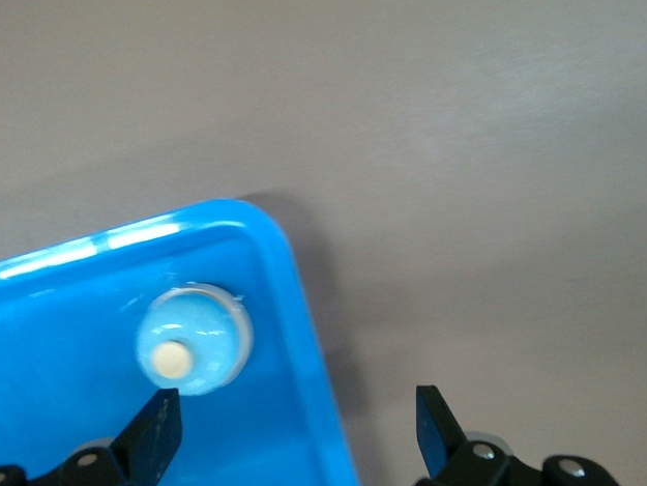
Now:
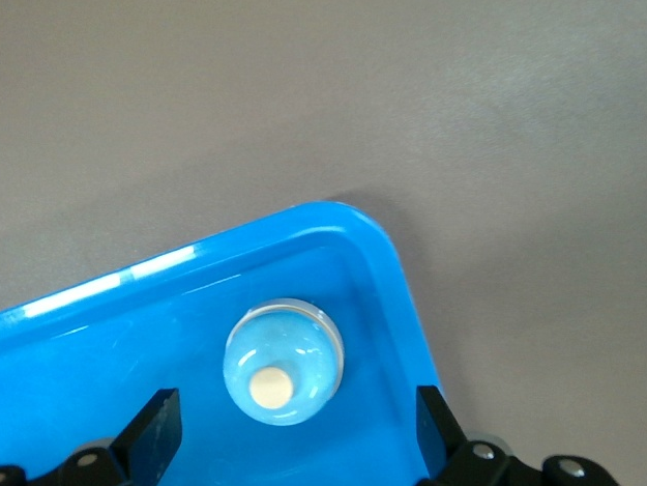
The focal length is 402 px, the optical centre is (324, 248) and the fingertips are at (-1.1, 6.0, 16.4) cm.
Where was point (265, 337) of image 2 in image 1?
[176, 316]
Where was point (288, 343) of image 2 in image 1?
[193, 324]
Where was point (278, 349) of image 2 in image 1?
[182, 328]
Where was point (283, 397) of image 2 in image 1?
[181, 369]
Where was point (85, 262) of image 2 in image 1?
[24, 239]
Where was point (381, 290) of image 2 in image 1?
[276, 283]
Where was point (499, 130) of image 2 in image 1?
[397, 145]
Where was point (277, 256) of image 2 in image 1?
[195, 244]
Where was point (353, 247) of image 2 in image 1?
[254, 241]
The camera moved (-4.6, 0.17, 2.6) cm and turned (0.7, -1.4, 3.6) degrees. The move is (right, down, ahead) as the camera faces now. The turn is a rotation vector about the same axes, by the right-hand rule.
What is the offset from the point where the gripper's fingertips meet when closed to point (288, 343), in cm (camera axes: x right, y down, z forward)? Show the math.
Same point in image 1: (193, 324)
Lens distortion: small
Without the rotation = (193, 324) rotated by (-0.7, 1.4, -3.6) degrees = (209, 336)
Shift in x = 209 - 288 = -79 px
Pixels from centre = 209 - 324 = -115 px
Depth = (focal length · move right - pixels from centre · move ahead) / shift = (402 · (-4.6) - (-115) · 2.6) / (-79) = (-1849.2 - (-299)) / (-79) = -1550.2 / (-79) = 19.6 cm
Right of the camera = (x - centre x) · depth / focal length = (288 - 324) · 19.6 / 402 = -1.8 cm
Down from the camera = (y - centre y) · depth / focal length = (343 - 248) · 19.6 / 402 = 4.6 cm
From the fingertips = (right, down, depth) - fingertips = (-1.8, 4.6, 19.6) - (-1.1, 6.0, 16.4) = (-0.7, -1.4, 3.2) cm
Between the fingers? no
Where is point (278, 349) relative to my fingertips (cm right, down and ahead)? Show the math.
Same point in image 1: (182, 328)
Lens distortion: small
Without the rotation = (182, 328) rotated by (-0.7, 1.4, -3.6) degrees = (198, 341)
Shift in x = 198 - 278 = -80 px
Pixels from centre = 198 - 324 = -126 px
Depth = (focal length · move right - pixels from centre · move ahead) / shift = (402 · (-4.6) - (-126) · 2.6) / (-80) = (-1849.2 - (-327.6)) / (-80) = -1521.6 / (-80) = 19.0 cm
Right of the camera = (x - centre x) · depth / focal length = (278 - 324) · 19.0 / 402 = -2.2 cm
Down from the camera = (y - centre y) · depth / focal length = (349 - 248) · 19.0 / 402 = 4.8 cm
From the fingertips = (right, down, depth) - fingertips = (-2.2, 4.8, 19.0) - (-1.1, 6.0, 16.4) = (-1.1, -1.2, 2.6) cm
Between the fingers? no
